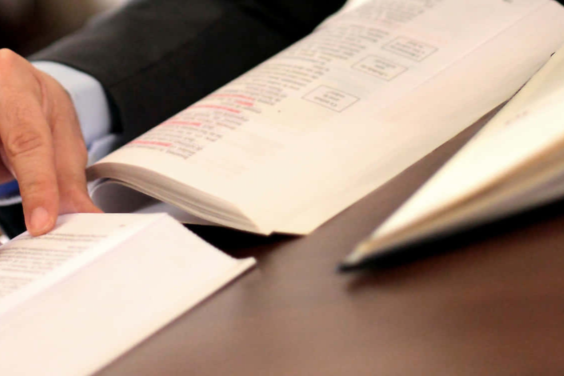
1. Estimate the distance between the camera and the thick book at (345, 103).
0.558 meters.
